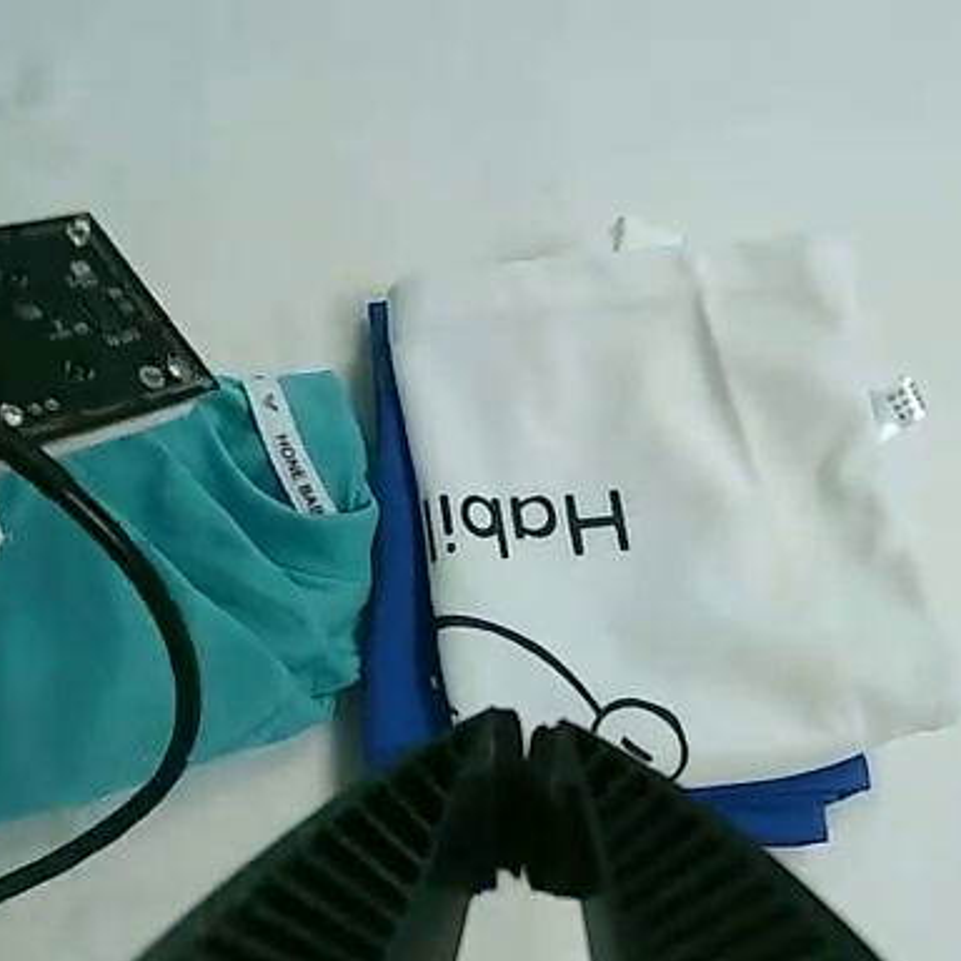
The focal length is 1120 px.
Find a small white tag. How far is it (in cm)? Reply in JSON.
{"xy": [279, 431], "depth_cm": 31.3}
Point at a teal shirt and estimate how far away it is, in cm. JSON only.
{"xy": [23, 674], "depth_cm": 28.0}
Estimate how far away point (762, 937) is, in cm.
9.7
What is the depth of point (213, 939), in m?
0.095
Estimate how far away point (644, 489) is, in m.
0.326
